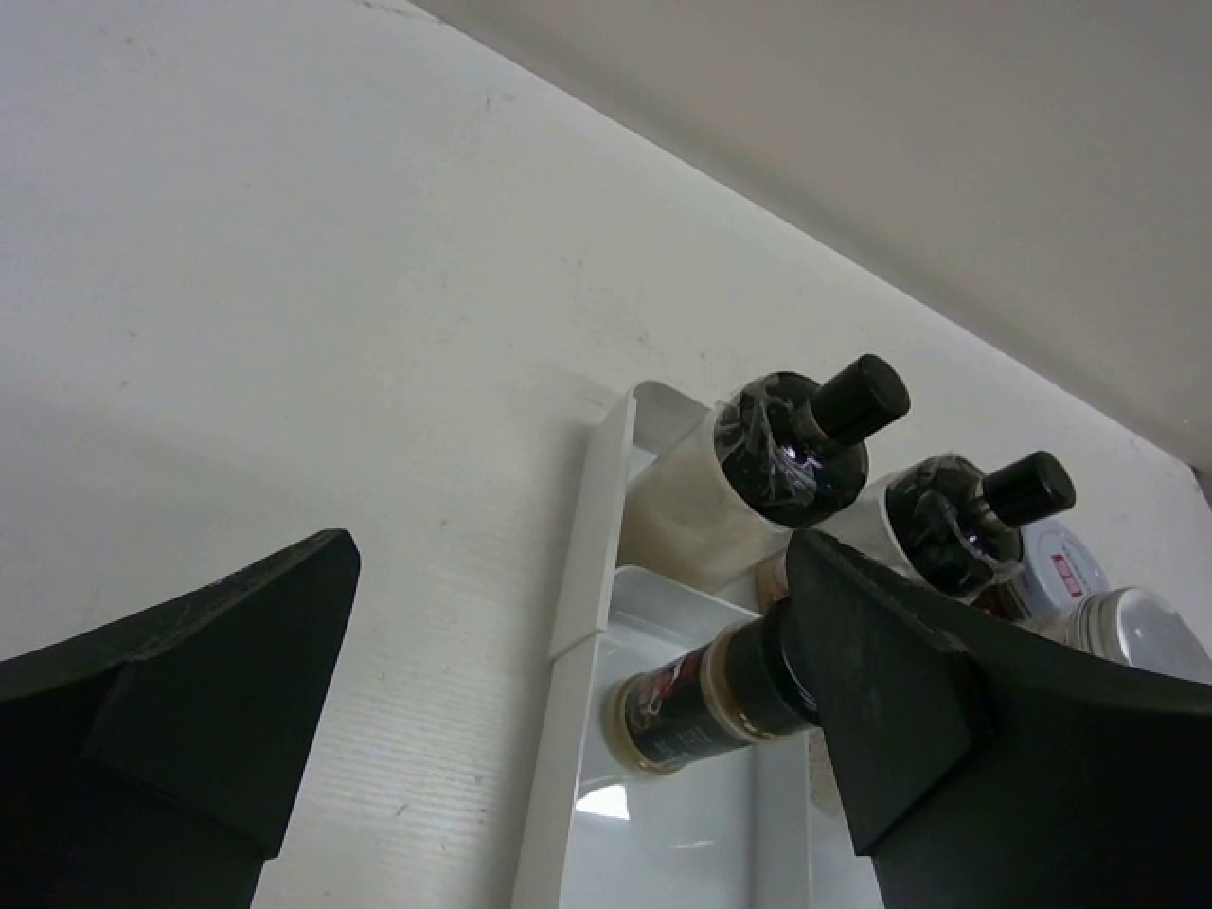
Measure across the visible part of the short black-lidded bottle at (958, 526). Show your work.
Real size ~ 5.5 cm
Edges: (921, 462), (992, 583)
Apparent size = sqrt((992 - 921)**2 + (583 - 462)**2) = 140 px
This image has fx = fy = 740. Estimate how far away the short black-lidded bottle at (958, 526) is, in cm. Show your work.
Distance from the camera = focal length * real size / apparent size = 740 * 5.5 / 140 = 29.1 cm
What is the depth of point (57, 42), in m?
0.34
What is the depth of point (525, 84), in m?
0.51
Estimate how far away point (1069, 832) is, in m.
0.06
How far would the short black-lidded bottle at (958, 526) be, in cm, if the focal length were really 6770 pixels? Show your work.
Distance from the camera = focal length * real size / apparent size = 6770 * 5.5 / 140 = 266.0 cm
